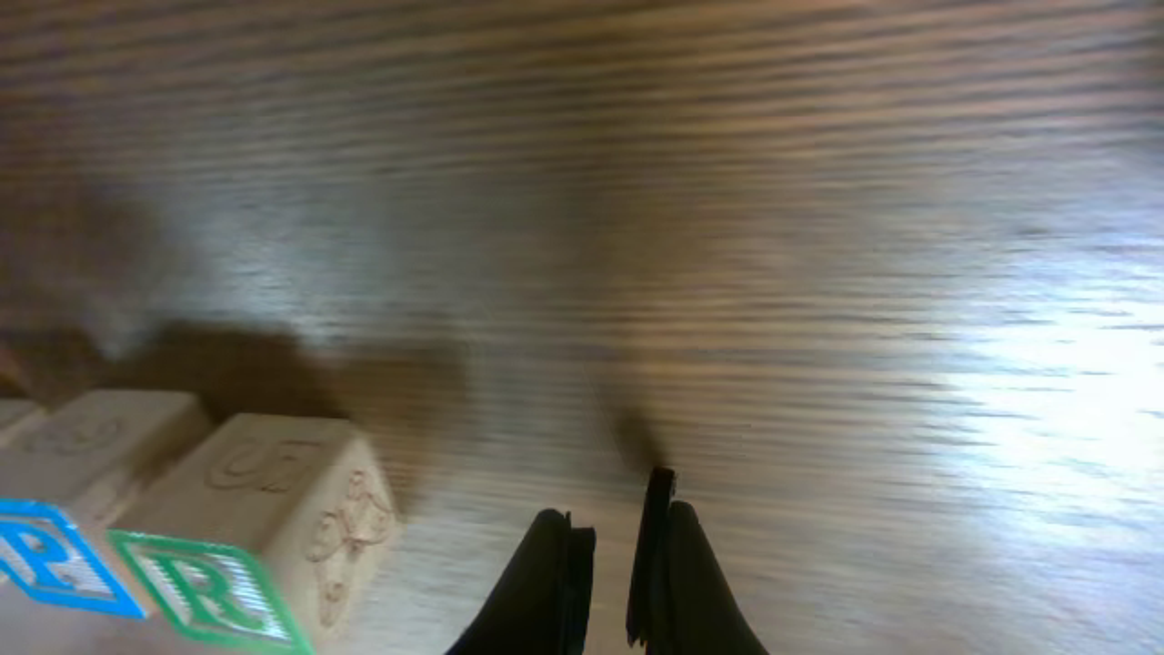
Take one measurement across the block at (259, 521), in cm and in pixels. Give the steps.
Real span ≈ 4.0 cm
Opposite edges: (197, 452), (344, 615)
Span in pixels = √((344 - 197)² + (615 - 452)²) = 219 px
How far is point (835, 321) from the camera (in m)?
0.08
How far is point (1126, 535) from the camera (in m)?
0.09
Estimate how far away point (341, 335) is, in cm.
10.3
